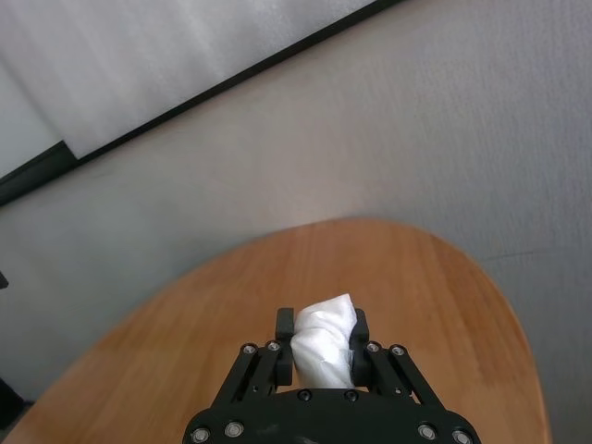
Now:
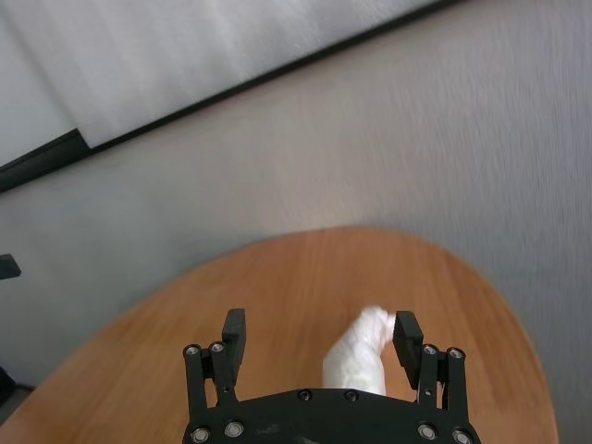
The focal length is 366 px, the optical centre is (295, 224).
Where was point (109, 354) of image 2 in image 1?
[109, 361]
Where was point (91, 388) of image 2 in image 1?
[91, 395]
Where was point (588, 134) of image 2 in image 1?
[565, 110]
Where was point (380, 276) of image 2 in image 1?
[370, 264]
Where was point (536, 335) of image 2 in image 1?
[531, 313]
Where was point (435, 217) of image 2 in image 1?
[422, 203]
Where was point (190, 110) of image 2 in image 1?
[172, 114]
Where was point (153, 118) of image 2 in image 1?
[136, 125]
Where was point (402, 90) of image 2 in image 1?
[380, 78]
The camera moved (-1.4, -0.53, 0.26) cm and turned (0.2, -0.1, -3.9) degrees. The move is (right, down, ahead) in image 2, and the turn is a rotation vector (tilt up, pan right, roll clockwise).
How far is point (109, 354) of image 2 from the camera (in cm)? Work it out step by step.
In image 1: (109, 361)
Lens distortion: small
With the camera's turn undone = (109, 361) rotated by (-0.2, 0.1, 3.9) degrees = (101, 349)
Shift in x = 101 - 109 = -8 px, too small to triangulate
Depth by eye ~ 50.3 cm
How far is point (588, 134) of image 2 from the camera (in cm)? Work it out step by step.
In image 1: (565, 110)
Lens distortion: small
With the camera's turn undone = (565, 110) rotated by (-0.2, 0.1, 3.9) degrees = (573, 130)
Shift in x = 573 - 588 = -15 px
Pixels from centre = 573 - 295 = 278 px
Depth = (focal length * move right - pixels from centre * move ahead) / shift = (366 * (-1.4) - 278 * 0.26) / (-15) = (-512.4 - 72.28) / (-15) = -584.68 / (-15) = 39.0 cm
